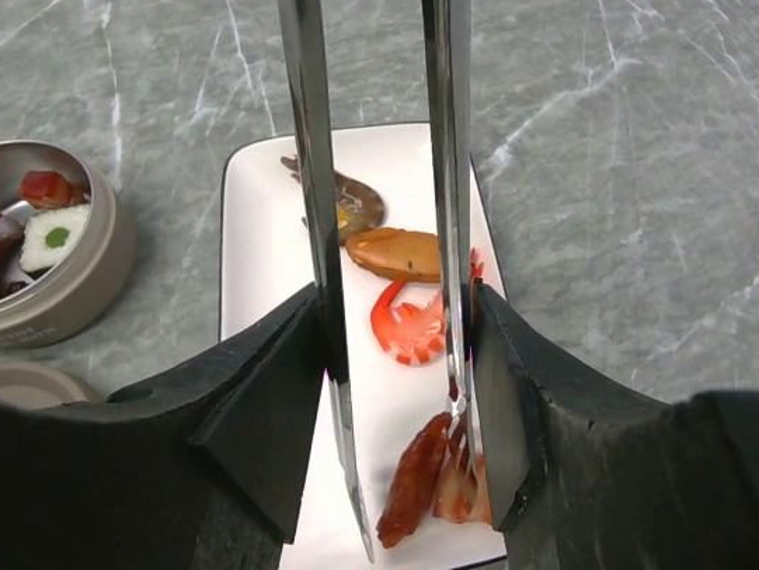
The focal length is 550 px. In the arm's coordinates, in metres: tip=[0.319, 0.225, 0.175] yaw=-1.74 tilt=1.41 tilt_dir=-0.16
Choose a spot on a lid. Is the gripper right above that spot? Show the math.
Lid: pixel (28, 386)
Going straight down, the gripper lands at: (415, 420)
Gap right in the image ≈ -0.206 m
Gap up in the image ≈ 0.013 m
Image right, in the arm's axes = (cos(yaw), sin(yaw)) = (cos(-1.74), sin(-1.74)) = (-0.168, -0.986)
Image up, in the arm's axes = (-sin(yaw), cos(yaw)) = (0.986, -0.168)
Move = gap right · image right + gap up · image up = -0.206 · (-0.168, -0.986) + 0.013 · (0.986, -0.168) = (0.047, 0.201) m
New position = tip + move = (0.319, 0.225) + (0.047, 0.201) = (0.366, 0.426) m
Length of the move = √(0.047² + 0.201²) = 0.206 m
Lined up (within 0.02 m)? 0.206 ≥ 0.02, so no
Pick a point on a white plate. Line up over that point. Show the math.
White plate: pixel (268, 267)
Going straight down, the gripper lands at: (415, 420)
Gap right in the image ≈ -0.087 m
Gap up in the image ≈ 0.084 m
Image right, in the arm's axes = (cos(yaw), sin(yaw)) = (cos(-1.74), sin(-1.74)) = (-0.168, -0.986)
Image up, in the arm's axes = (-sin(yaw), cos(yaw)) = (0.986, -0.168)
Move = gap right · image right + gap up · image up = -0.087 · (-0.168, -0.986) + 0.084 · (0.986, -0.168) = (0.097, 0.072) m
New position = tip + move = (0.319, 0.225) + (0.097, 0.072) = (0.416, 0.297) m
Length of the move = √(0.097² + 0.072²) = 0.121 m
Lined up before the move (within 0.02 m)? 0.121 ≥ 0.02, so no
